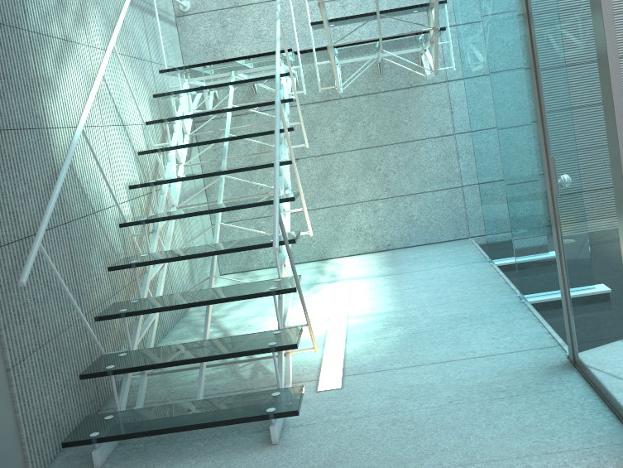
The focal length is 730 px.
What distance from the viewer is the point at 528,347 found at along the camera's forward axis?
307 cm

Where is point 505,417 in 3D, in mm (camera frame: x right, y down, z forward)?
(642, 607, 2455)

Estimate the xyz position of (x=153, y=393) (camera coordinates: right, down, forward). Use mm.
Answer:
(-693, 698, 3304)

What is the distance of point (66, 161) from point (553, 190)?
1910 millimetres

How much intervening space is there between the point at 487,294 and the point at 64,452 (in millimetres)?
2251

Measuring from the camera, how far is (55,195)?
2.82 m

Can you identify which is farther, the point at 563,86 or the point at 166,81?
the point at 166,81

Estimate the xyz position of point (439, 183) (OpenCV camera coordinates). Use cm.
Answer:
(98, -39, 558)

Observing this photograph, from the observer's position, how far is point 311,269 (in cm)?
545

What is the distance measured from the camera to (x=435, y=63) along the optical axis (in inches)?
176

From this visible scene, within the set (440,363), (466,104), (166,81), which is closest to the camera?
(440,363)

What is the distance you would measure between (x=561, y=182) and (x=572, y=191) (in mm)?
126

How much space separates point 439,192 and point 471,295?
170 cm

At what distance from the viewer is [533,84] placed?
2.68m

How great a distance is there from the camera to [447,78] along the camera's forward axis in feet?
17.6

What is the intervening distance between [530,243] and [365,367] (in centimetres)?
93

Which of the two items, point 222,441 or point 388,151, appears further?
point 388,151

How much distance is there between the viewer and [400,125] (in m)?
5.53

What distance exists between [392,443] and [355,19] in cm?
280

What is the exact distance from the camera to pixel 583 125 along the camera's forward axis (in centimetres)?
217

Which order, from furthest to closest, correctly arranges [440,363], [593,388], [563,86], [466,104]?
[466,104], [440,363], [593,388], [563,86]

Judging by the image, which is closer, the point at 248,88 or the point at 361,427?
the point at 361,427

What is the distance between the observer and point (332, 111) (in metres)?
5.55
